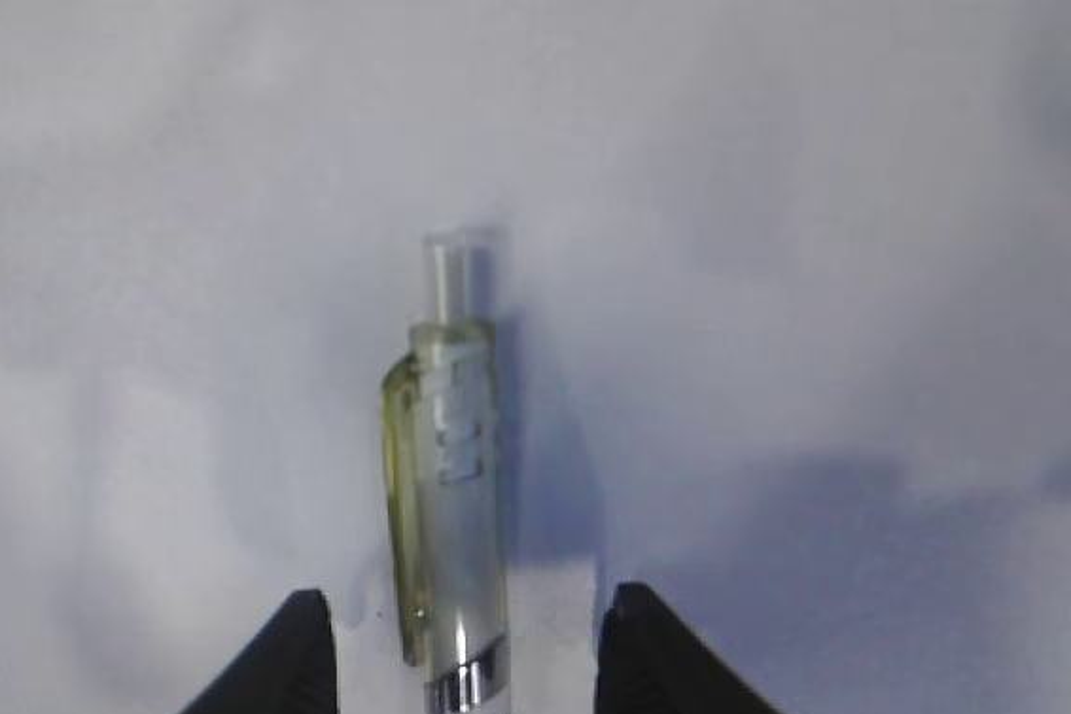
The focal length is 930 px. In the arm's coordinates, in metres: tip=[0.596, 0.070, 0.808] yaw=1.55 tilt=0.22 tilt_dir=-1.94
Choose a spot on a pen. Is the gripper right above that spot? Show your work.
Pen: at (462, 627)
Going straight down, the gripper lands at: (461, 609)
Gap right in the picture ≈ 0.000 m
Gap up in the picture ≈ -0.003 m
Picture right, in the arm's axes = (cos(yaw), sin(yaw)) = (cos(1.55), sin(1.55)) = (0.021, 1.000)
Picture up, in the arm's axes = (-sin(yaw), cos(yaw)) = (-1.000, 0.021)
Move = gap right · picture right + gap up · picture up = 0.000 · (0.021, 1.000) + (-0.003) · (-1.000, 0.021) = (0.003, 0.000) m
Target = tip + move = (0.596, 0.070) + (0.003, 0.000) = (0.599, 0.070) m
Length of the move = √(0.003² + 0.000²) = 0.003 m
Lined up (within 0.02 m)? 0.003 < 0.02, so yes
